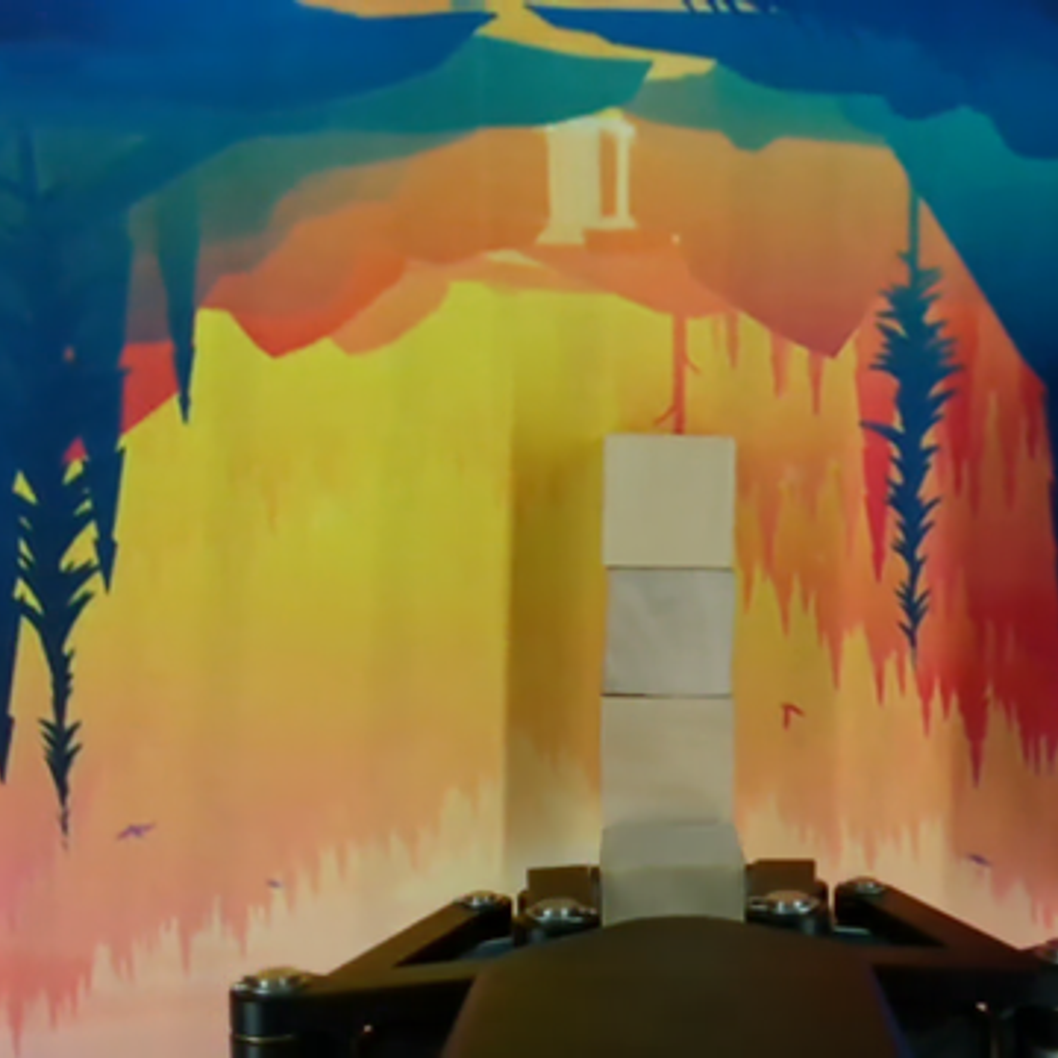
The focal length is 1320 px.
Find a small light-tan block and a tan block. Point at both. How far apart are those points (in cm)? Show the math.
Small light-tan block: at (665, 736), depth ≈ 29.5 cm
Tan block: at (665, 471), depth ≈ 29.3 cm
Difference across the image ≈ 5.9 cm
Depth difference = 29.5 - 29.3 = 0.2 cm
Distance = √(difference across the image² + depth difference²) = √(5.9² + 0.2²) = 5.9 cm
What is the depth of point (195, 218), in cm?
30.9
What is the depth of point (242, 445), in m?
0.313
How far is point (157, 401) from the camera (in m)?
0.311
